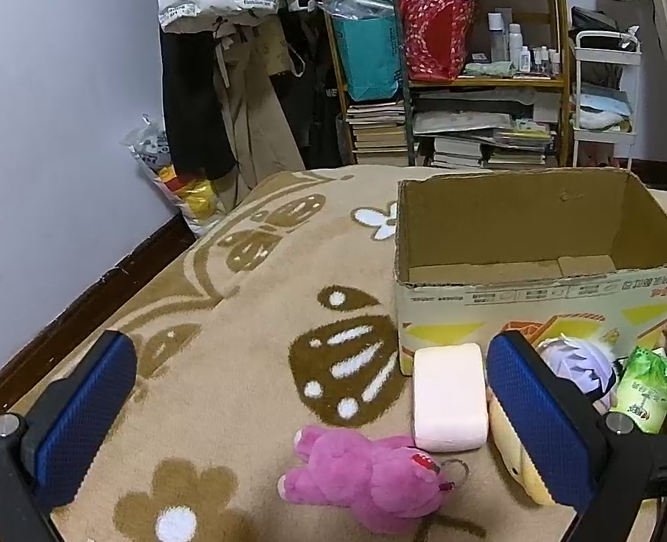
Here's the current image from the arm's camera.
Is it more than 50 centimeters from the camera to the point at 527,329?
no
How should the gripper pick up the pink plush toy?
Squeeze gently around its body.
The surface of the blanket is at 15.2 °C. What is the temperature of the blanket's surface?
The blanket's surface is at 15.2 °C.
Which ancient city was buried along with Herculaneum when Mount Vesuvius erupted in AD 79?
Pompeii
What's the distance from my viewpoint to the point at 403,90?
Somewhere near 102.9 centimeters.
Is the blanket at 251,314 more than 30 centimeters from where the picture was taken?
yes
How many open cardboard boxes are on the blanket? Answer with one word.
One
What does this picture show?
A gripper is over a tan patterned blanket with an open cardboard box, a plush toy and a few other small items on it, and there are shelves and hanging clothes in the background.
